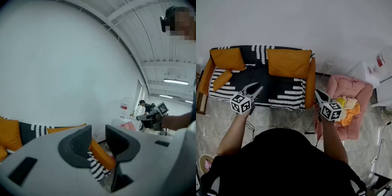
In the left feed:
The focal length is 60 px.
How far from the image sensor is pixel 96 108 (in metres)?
0.980

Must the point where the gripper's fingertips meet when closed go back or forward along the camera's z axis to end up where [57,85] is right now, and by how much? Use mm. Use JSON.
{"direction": "forward", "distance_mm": 474}

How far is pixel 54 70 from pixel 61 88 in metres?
0.230

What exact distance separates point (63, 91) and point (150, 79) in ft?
13.303

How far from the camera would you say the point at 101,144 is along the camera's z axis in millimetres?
1320

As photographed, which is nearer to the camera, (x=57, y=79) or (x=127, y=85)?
(x=57, y=79)

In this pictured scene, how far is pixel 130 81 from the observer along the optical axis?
160.5 centimetres

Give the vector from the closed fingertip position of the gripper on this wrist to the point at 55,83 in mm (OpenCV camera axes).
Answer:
(-497, -218, 454)

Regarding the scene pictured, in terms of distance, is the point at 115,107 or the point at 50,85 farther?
the point at 115,107

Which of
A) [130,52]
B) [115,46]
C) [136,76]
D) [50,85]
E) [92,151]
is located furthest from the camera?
[136,76]

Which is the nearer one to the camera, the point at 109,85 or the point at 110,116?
the point at 109,85

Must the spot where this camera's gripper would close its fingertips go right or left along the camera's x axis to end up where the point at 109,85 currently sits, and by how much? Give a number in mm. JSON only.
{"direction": "right", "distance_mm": 217}

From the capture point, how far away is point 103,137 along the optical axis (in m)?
1.275

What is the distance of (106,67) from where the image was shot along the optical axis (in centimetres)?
96.8

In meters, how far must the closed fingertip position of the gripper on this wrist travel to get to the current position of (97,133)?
1.232

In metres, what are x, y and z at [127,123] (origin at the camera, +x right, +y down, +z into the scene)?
(0.529, 0.455, 0.917)

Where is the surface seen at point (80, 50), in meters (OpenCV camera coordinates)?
(-0.246, -0.662, 0.647)

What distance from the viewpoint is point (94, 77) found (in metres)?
0.861

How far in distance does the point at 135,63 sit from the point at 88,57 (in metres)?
1.951

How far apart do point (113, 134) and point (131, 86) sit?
1.969 meters

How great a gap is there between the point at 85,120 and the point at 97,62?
37.79 inches

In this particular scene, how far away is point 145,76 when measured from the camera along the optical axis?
2.224 meters

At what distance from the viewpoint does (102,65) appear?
35.75 inches

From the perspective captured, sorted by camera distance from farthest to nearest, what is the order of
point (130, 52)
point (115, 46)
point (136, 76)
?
point (136, 76) → point (130, 52) → point (115, 46)

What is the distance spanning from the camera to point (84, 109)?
845mm

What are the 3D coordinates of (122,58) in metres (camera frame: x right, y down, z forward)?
(0.610, -0.987, 1.224)

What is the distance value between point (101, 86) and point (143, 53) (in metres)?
1.884
